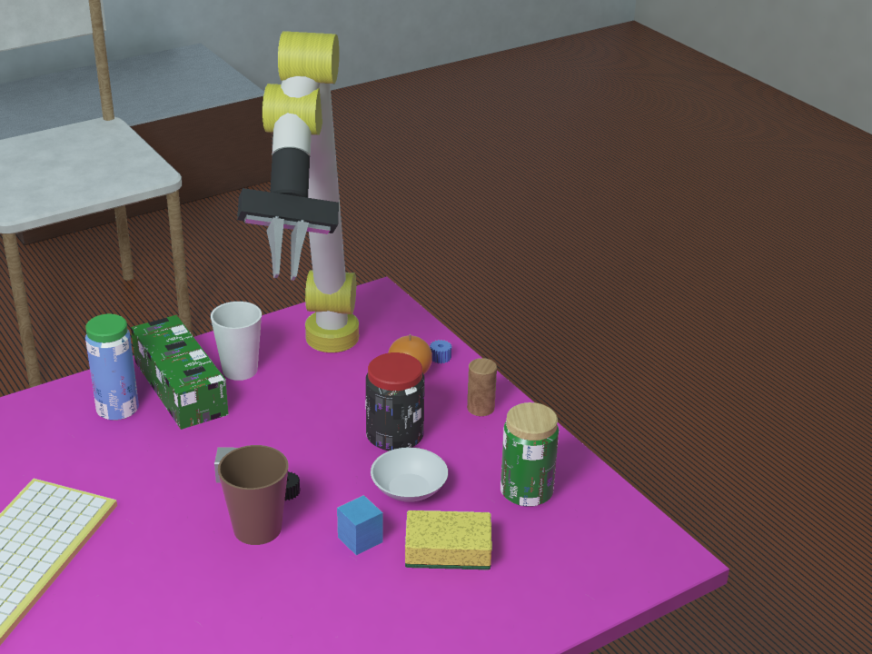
Query: What's the depth to the cup at <254, 504>?
A) 1.7 m
B) 1.0 m
Result: A
Query: What's the camera depth reading for the block at <360, 525>?
A) 0.3 m
B) 1.7 m
C) 0.6 m
D) 1.0 m
Result: B
Query: How far are the jar at <112, 367> and the cup at <254, 504> from each other?
A) 0.4 m
B) 0.2 m
Result: A
Query: Looking at this photo, what's the depth of the jar at <112, 367>?
A) 1.9 m
B) 3.0 m
Result: A
Query: Let me know the depth of the bowl at <409, 473>.
A) 1.9 m
B) 7.0 m
C) 4.5 m
D) 2.9 m
Result: A
